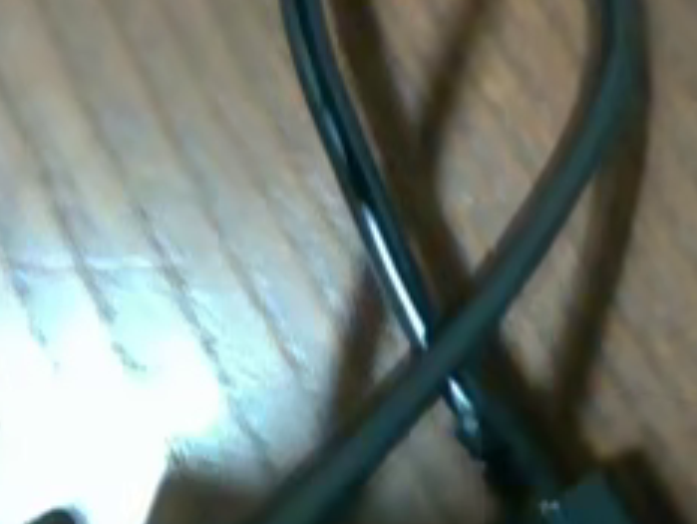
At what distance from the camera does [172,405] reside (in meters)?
0.110

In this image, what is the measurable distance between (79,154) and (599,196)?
6.0 centimetres

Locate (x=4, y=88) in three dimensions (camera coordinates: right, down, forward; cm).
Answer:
(-4.0, -2.1, 11.7)

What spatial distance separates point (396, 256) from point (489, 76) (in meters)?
0.023

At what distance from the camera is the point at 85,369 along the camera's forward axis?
11.2cm

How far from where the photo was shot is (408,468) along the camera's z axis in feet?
0.344

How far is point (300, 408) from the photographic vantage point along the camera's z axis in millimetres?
107

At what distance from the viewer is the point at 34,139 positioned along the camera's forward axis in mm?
115

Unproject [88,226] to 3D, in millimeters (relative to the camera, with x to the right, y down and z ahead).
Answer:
(-30, -4, 113)

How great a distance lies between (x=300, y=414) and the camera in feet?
0.352

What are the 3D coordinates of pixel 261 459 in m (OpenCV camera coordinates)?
(-0.009, 0.022, 0.108)

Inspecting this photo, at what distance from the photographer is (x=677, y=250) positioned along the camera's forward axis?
103mm

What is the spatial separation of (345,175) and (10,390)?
0.150 feet

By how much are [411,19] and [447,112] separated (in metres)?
0.012

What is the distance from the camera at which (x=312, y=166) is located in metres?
0.110

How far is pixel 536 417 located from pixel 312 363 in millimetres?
25

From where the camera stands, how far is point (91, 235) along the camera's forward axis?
11.3 centimetres
